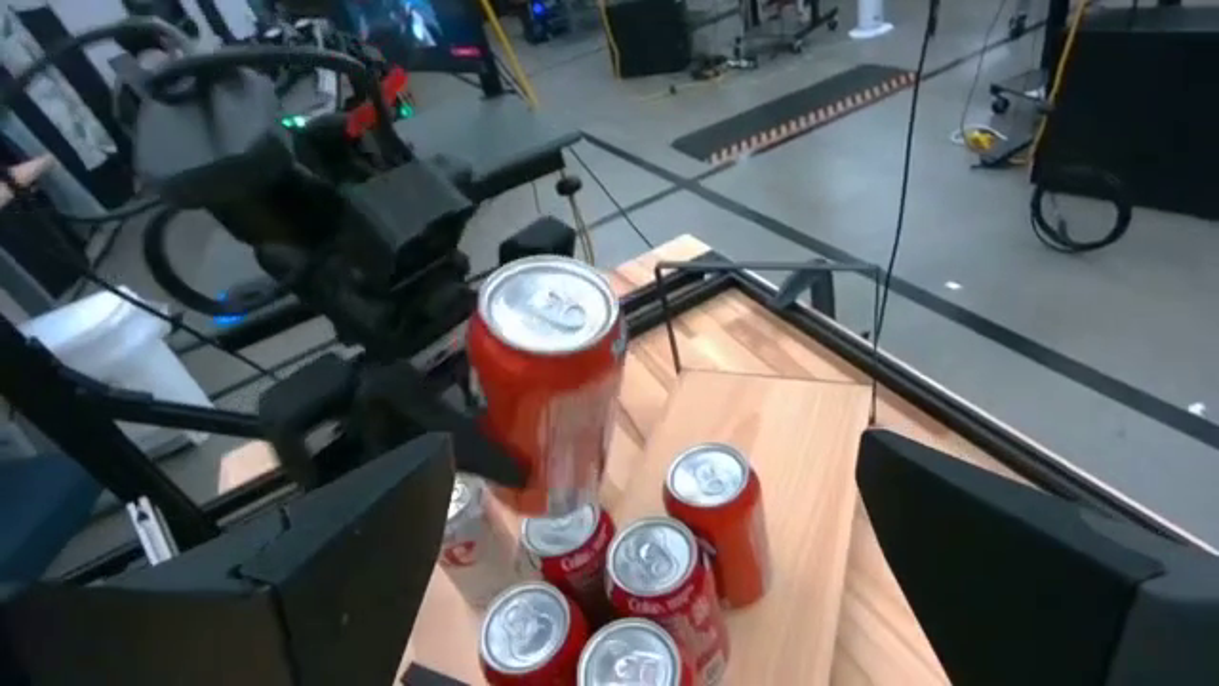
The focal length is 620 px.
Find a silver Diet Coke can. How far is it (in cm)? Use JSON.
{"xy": [477, 549], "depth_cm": 51.0}
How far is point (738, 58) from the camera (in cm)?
437.2
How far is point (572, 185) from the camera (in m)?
1.462
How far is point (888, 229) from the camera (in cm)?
238.8
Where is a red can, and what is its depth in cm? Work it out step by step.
Location: (547, 332)
Endpoints: (472, 377), (616, 394)
Span in the image = sqrt((616 - 472)^2 + (394 - 377)^2) = 145 px
Actual span: about 5.9 cm
Distance from the camera = focal length * actual span / span in the image = 620 * 5.9 / 145 = 25.2 cm
